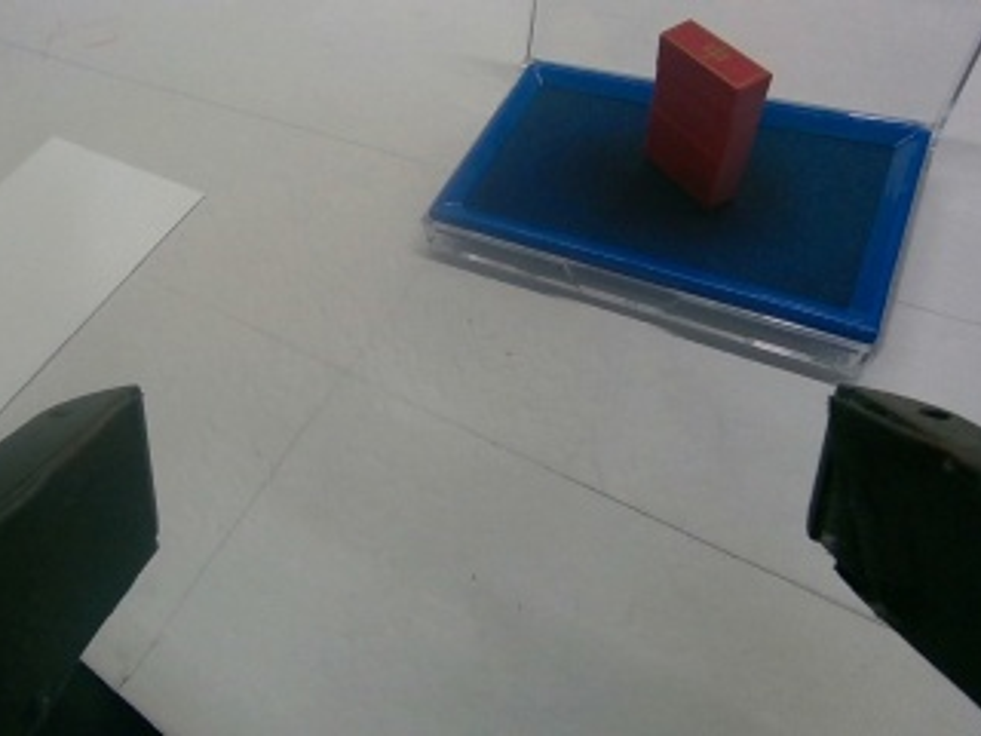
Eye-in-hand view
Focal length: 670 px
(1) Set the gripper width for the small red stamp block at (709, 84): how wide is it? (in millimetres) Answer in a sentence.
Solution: Edge to edge, the small red stamp block at (709, 84) spans 30 mm.
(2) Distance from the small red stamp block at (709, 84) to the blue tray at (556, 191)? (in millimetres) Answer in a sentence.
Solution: The blue tray at (556, 191) and the small red stamp block at (709, 84) are 55 mm apart.
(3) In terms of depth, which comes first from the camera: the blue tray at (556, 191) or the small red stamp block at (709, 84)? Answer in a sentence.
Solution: Measured from the camera, the closer of the blue tray at (556, 191) and the small red stamp block at (709, 84) is the small red stamp block.
